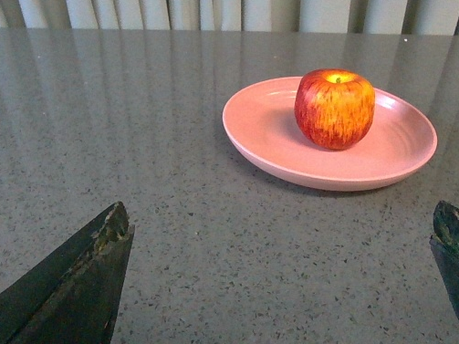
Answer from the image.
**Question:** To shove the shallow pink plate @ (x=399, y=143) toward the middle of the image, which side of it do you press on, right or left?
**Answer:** right

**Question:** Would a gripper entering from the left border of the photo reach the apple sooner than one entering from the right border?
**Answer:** no

